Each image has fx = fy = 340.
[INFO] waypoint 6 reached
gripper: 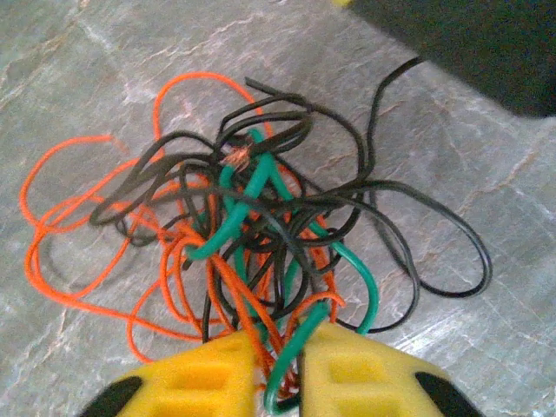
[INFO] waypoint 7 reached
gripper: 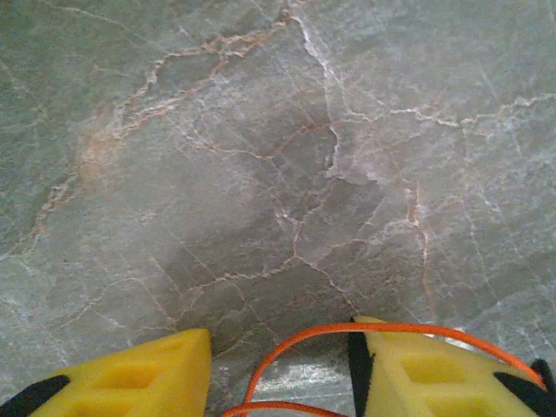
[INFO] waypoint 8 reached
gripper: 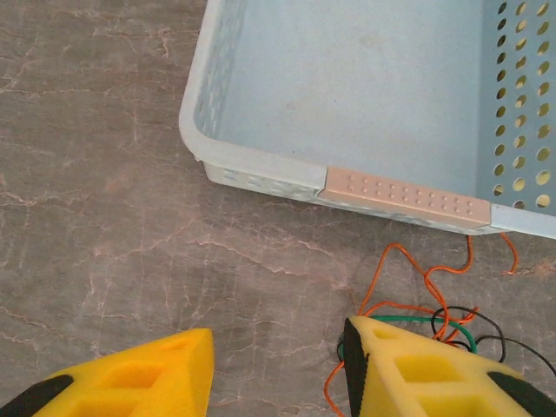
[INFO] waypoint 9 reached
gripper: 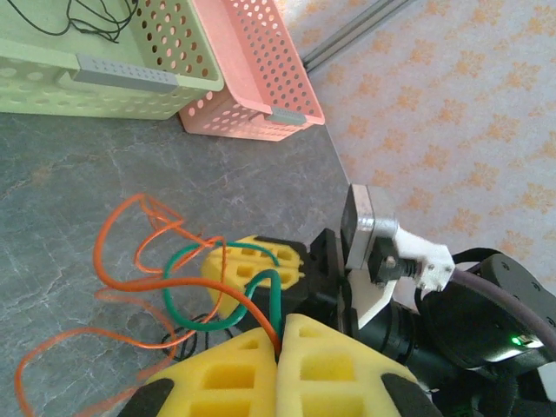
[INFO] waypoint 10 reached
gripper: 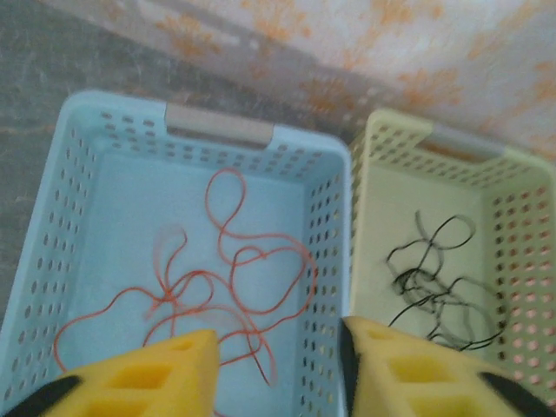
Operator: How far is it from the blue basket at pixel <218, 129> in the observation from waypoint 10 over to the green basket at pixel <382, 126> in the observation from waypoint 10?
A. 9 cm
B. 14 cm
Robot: B. 14 cm
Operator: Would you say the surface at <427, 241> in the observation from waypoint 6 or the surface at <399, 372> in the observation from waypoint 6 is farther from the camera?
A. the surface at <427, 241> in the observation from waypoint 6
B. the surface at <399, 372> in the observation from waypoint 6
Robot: A. the surface at <427, 241> in the observation from waypoint 6
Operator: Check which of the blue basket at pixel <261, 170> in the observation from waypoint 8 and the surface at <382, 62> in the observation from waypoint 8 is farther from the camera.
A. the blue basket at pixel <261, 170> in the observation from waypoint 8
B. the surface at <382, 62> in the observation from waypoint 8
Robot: B. the surface at <382, 62> in the observation from waypoint 8
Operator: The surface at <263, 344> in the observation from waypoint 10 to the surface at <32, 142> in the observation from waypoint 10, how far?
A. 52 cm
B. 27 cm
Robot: B. 27 cm
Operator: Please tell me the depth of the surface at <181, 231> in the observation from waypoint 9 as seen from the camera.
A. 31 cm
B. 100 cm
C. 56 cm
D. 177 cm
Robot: A. 31 cm
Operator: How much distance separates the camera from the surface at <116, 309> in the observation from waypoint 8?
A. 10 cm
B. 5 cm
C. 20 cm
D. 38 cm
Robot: C. 20 cm
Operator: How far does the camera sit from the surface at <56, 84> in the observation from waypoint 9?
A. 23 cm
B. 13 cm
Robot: A. 23 cm
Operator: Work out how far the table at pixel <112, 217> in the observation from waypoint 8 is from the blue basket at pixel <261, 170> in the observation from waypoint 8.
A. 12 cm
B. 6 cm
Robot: A. 12 cm
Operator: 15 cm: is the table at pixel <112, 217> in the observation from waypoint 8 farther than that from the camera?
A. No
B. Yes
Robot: B. Yes
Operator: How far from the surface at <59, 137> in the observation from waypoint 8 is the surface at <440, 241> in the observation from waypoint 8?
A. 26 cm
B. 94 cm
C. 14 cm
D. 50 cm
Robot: A. 26 cm
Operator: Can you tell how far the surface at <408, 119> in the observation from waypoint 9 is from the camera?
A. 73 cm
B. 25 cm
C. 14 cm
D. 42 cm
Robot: A. 73 cm
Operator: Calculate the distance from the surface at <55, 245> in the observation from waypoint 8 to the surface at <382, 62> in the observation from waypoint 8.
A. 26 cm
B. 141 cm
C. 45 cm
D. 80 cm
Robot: A. 26 cm
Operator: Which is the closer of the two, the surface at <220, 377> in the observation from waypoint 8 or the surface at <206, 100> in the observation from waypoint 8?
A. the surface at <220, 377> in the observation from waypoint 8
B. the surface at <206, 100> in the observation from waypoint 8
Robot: B. the surface at <206, 100> in the observation from waypoint 8
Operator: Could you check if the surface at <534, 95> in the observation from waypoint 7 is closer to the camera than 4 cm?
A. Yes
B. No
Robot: B. No
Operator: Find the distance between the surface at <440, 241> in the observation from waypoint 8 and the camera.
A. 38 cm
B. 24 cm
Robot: B. 24 cm
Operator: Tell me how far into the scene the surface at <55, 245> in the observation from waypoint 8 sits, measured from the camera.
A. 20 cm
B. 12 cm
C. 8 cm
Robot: A. 20 cm
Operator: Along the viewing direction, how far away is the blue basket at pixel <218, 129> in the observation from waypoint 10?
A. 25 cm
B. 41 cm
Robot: A. 25 cm
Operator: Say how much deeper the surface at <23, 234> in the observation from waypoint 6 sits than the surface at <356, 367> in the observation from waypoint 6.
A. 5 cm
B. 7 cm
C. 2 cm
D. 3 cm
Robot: B. 7 cm
